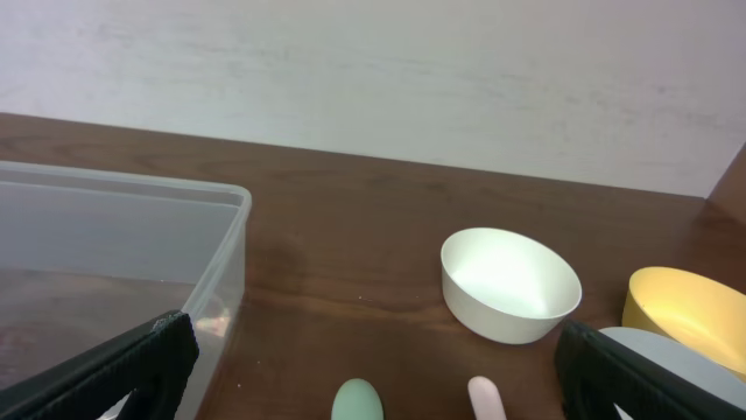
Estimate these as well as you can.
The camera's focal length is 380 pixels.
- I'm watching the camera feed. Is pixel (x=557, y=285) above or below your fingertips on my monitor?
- In the frame, pixel (x=557, y=285) is above the fingertips.
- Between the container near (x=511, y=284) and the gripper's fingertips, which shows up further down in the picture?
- The gripper's fingertips are further down in the picture.
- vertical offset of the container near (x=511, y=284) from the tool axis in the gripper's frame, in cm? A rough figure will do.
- Shift 15 centimetres down.
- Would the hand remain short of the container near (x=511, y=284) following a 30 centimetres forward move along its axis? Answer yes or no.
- no
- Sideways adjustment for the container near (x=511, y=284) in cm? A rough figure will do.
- Estimate: 14 centimetres to the right.
